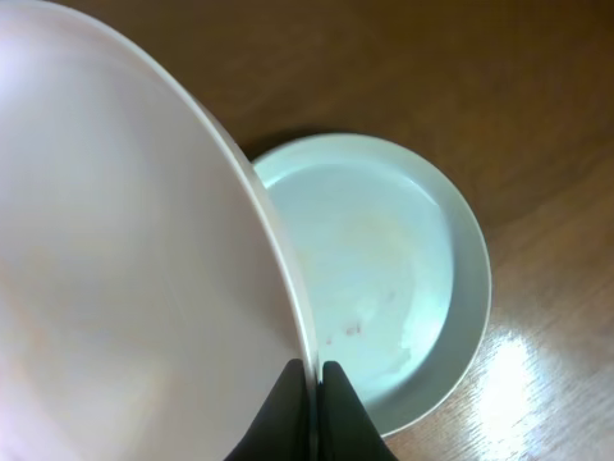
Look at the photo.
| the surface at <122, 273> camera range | 0.120 m |
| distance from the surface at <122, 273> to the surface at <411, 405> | 0.217 m |
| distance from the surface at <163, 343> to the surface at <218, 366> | 0.019 m |
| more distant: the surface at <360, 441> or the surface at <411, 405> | the surface at <411, 405> |
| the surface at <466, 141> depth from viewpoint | 0.305 m |
